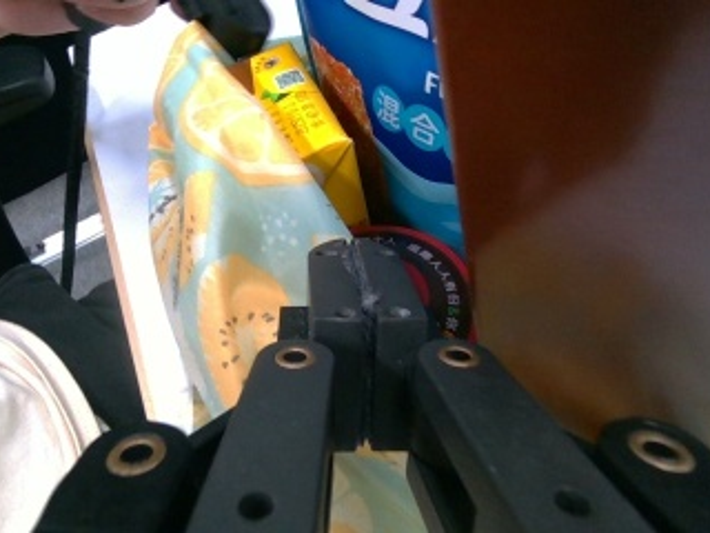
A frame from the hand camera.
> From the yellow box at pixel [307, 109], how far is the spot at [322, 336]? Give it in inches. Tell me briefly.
Straight line: 4.3in.
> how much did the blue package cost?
can't tell from the photo
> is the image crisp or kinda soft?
kinda soft, a bit blurry
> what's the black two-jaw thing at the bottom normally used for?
gripping and picking up objects
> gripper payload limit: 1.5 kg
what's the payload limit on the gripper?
1.5 kg
